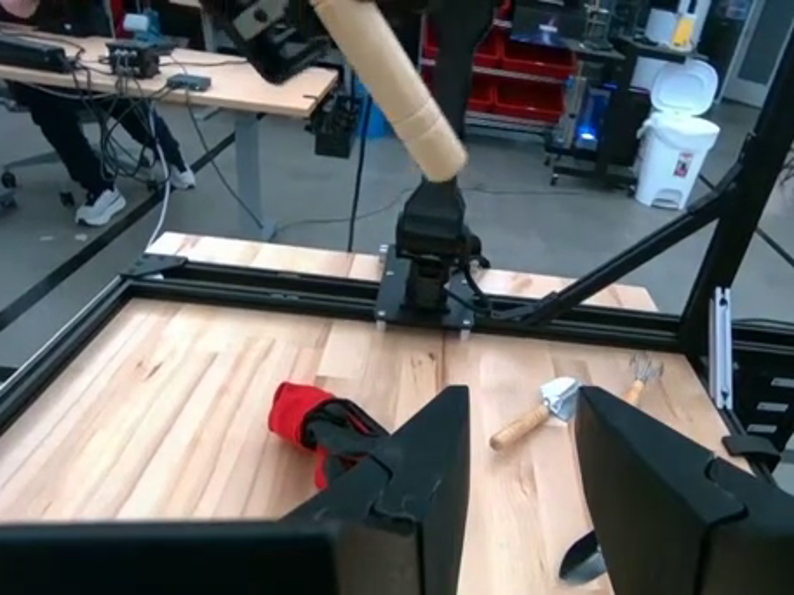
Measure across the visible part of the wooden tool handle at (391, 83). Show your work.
True size ≈ 1.6 cm
Edge pixels: (373, 95), (414, 69)
Size in pixels = √((414 − 373)² + (95 − 69)²) = 49 px
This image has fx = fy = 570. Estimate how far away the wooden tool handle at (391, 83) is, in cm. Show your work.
Distance from the camera = focal length × true size / size in pixels = 570 × 1.6 / 49 = 18.6 cm
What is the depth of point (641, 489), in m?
0.07
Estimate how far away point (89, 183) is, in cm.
253.8
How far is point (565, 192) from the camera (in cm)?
397.2
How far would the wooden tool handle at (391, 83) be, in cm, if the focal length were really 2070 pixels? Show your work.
Distance from the camera = focal length × true size / size in pixels = 2070 × 1.6 / 49 = 67.6 cm
